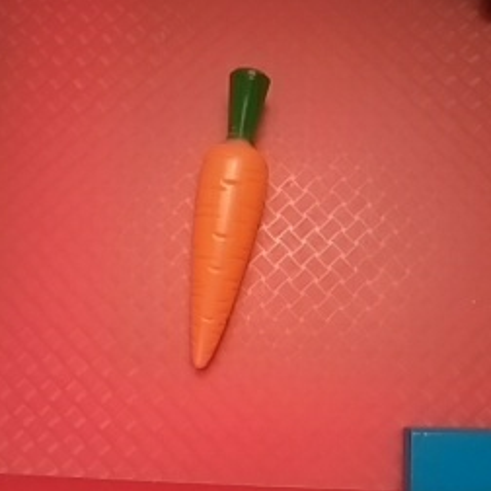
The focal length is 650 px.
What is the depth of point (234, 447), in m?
0.291
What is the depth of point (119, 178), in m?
0.304
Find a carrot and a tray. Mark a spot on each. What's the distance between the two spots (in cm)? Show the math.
Carrot: at (225, 242), depth ≈ 28.6 cm
Tray: at (26, 425), depth ≈ 29.4 cm
Difference in the image plane ≈ 12.3 cm
Depth difference = 29.4 − 28.6 = 0.8 cm
Distance = √(difference in the image plane² + depth difference²) = √(12.3² + 0.8²) = 12.3 cm
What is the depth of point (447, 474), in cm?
27.8
